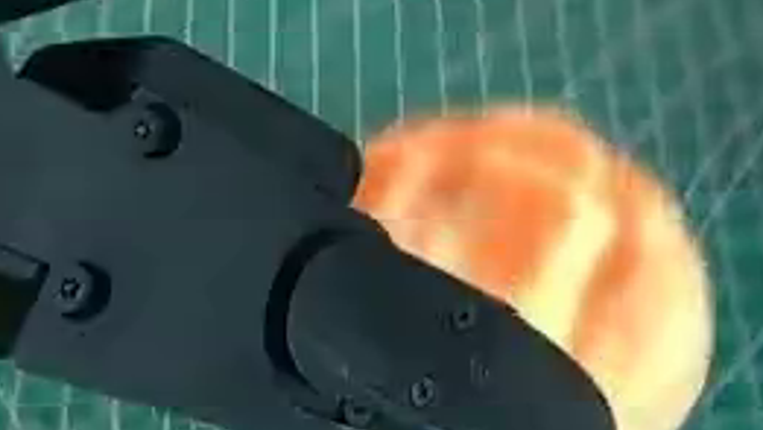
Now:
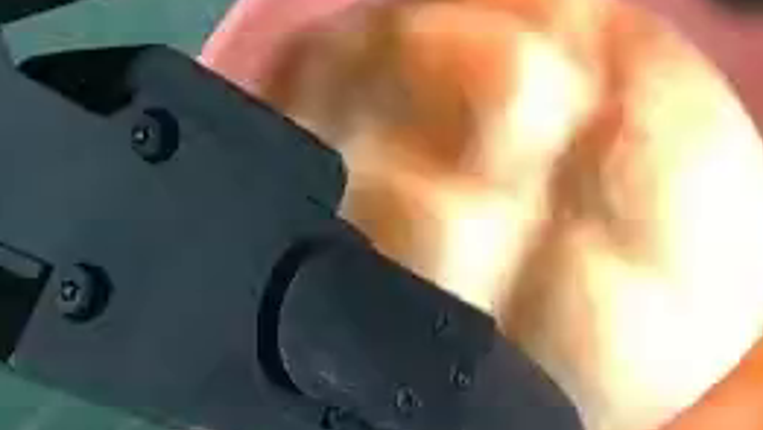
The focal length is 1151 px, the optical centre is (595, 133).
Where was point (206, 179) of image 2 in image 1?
on the gripper
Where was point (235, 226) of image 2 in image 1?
on the gripper
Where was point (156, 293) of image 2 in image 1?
on the gripper
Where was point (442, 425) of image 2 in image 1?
on the gripper
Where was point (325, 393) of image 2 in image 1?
on the gripper
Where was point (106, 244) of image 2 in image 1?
on the gripper
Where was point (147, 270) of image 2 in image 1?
on the gripper
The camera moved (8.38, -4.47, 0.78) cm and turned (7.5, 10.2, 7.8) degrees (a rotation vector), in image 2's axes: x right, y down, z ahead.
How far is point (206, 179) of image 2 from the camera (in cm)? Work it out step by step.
Same point in image 1: it moves with the camera, so can't triangulate
Depth by eye ~ 8.5 cm
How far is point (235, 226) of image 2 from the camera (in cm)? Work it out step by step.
Same point in image 1: it moves with the camera, so can't triangulate
Depth by eye ~ 8.7 cm
